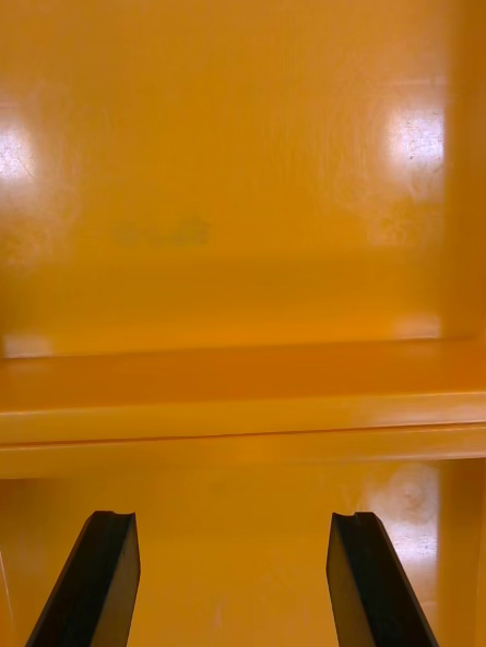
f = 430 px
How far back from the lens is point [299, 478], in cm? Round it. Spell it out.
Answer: twenty-six centimetres
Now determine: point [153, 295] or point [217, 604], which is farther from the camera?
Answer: point [217, 604]
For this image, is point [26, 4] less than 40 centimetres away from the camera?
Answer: yes
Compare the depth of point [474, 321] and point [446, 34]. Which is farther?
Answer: point [474, 321]
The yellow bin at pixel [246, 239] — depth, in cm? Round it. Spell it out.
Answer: twenty-three centimetres
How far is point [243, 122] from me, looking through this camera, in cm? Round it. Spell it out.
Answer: twenty-two centimetres
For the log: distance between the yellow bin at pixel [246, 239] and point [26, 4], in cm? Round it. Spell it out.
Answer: sixteen centimetres
